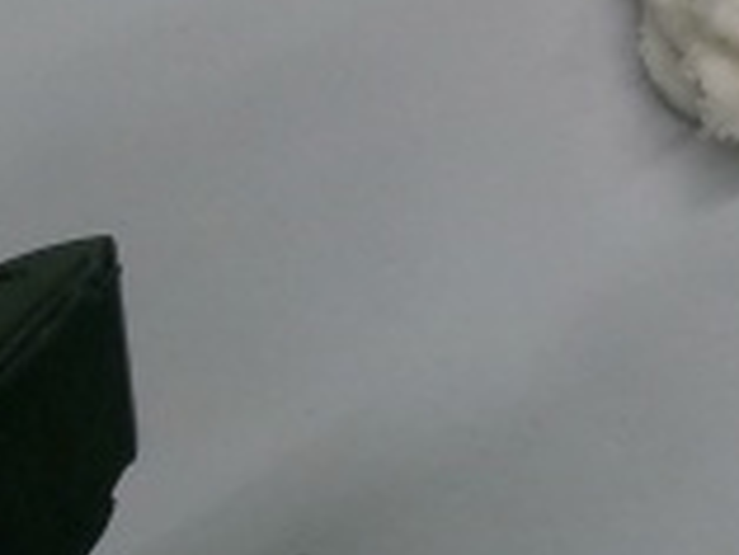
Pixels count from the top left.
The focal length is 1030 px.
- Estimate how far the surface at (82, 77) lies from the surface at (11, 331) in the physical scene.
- 105 mm
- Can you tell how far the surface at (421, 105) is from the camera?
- 172 mm
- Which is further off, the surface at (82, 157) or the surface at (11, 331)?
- The surface at (82, 157)
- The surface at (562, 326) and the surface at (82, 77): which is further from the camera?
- The surface at (82, 77)
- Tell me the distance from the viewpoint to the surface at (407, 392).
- 144 mm
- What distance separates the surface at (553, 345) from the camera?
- 148 mm
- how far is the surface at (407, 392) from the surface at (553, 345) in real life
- 23 mm
